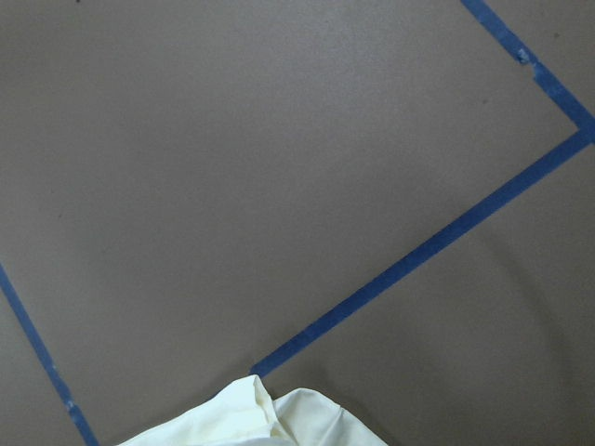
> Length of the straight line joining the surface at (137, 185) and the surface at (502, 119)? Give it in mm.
~254 mm
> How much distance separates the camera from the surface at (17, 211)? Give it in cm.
~34.8 cm
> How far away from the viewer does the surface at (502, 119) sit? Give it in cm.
~25.9 cm
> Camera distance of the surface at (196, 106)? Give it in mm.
~313 mm
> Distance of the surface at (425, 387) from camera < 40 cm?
Yes
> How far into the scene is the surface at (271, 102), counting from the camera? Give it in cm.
~29.8 cm
